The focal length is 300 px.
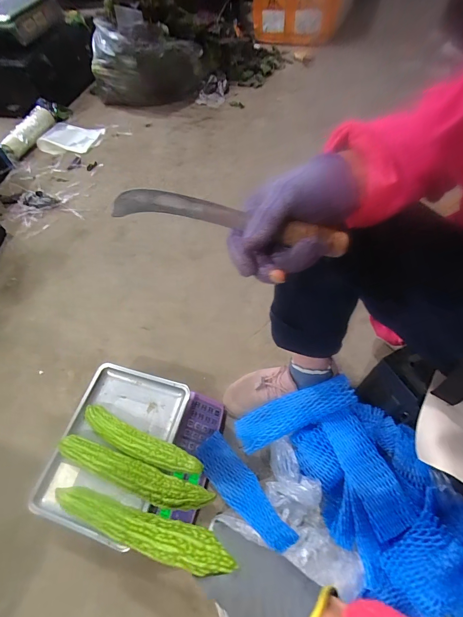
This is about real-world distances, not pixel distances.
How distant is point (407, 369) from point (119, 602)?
0.618 meters

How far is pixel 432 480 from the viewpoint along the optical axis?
0.495 m

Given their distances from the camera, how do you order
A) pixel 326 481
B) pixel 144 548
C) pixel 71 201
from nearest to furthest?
1. pixel 144 548
2. pixel 326 481
3. pixel 71 201

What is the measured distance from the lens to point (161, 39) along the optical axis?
1.198 m

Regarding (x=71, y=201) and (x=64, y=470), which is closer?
(x=64, y=470)

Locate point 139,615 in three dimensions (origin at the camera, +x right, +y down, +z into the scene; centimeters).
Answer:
(-15.2, 50.8, 50.1)

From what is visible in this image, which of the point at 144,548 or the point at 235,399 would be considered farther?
the point at 235,399

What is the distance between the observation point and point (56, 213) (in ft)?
3.312

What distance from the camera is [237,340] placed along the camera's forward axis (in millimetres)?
757

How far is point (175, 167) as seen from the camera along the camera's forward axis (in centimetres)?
130.0

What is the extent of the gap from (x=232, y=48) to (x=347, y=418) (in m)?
2.023

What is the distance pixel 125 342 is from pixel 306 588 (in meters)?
0.616

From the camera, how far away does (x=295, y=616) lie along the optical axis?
0.287m

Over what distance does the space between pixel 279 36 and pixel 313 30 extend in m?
0.267

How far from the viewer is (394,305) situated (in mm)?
418

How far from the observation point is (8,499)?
24.12 inches

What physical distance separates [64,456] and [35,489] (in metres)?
0.064

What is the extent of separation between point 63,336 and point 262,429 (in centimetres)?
56.6

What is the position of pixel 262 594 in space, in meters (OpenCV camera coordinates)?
(0.032, 0.297, 0.315)

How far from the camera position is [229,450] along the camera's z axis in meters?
0.603

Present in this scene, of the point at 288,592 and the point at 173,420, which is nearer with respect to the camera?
the point at 288,592

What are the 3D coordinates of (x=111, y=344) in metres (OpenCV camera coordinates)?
(-0.308, 0.092, 0.777)

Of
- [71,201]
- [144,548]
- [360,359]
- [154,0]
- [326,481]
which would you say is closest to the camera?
[144,548]
